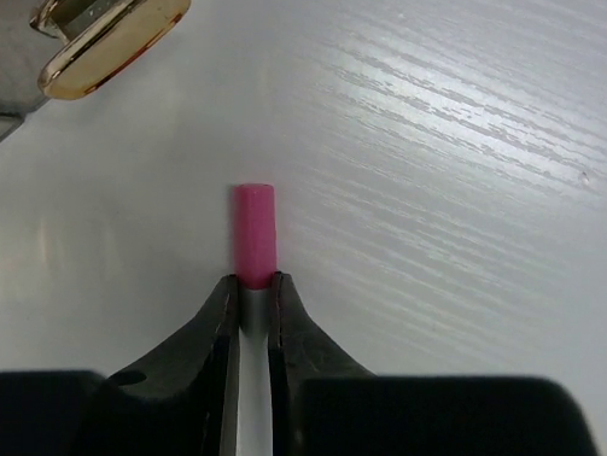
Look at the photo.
Range to the surface at (540, 372), in cm? Answer in a sentence.
It's roughly 16.0 centimeters from the lens.

Is the surface at (92, 239) more than 6.4 centimeters from where the picture was taken? Write 1 for yes and 0 for no.
1

Estimate the true distance between the surface at (68, 211) and the surface at (496, 68). I need it in cm. Tell me briefly.
Around 13.6 centimeters.

From the surface at (398, 222), how far is the surface at (507, 228), in cm? Tell me briefly.
~3.4 centimeters

